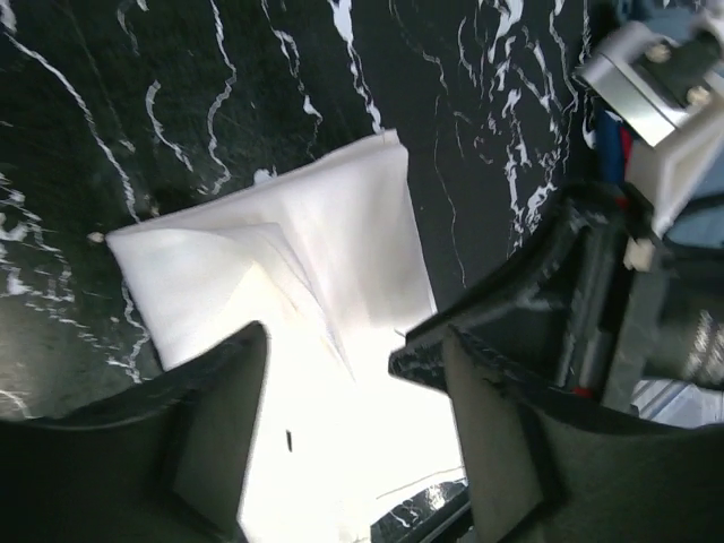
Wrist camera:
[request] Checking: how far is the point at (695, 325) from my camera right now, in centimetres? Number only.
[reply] 15.7
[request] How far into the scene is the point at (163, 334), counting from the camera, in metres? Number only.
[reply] 0.213
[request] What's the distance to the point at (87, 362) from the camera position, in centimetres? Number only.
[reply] 20.6
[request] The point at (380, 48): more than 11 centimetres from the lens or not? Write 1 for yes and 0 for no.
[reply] 1
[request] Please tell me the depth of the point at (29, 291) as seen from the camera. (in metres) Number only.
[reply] 0.190
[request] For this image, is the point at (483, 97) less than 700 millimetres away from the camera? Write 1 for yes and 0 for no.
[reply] 1
